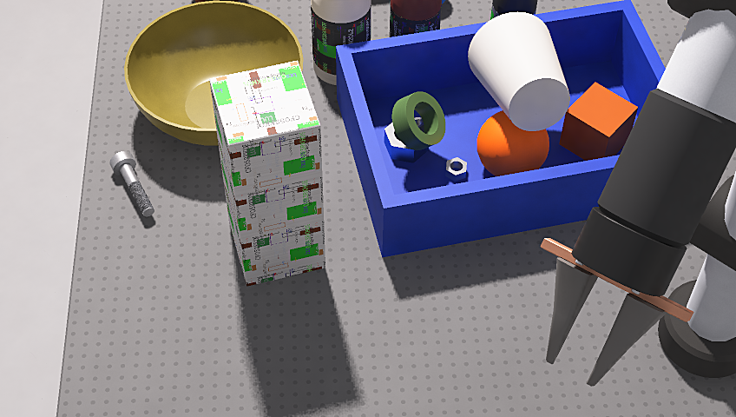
Which of these is closer to the viewer: the box located at (271, 170) or the bolt located at (126, 169)? Format: JSON Answer: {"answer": "box"}
How far into the scene is the point at (395, 60), counting from the camera, in inches? Format: JSON Answer: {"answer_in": 47.6}
Which is the more faraway one, the point at (88, 61) or the point at (652, 76)? Format: JSON Answer: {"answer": "point at (88, 61)"}
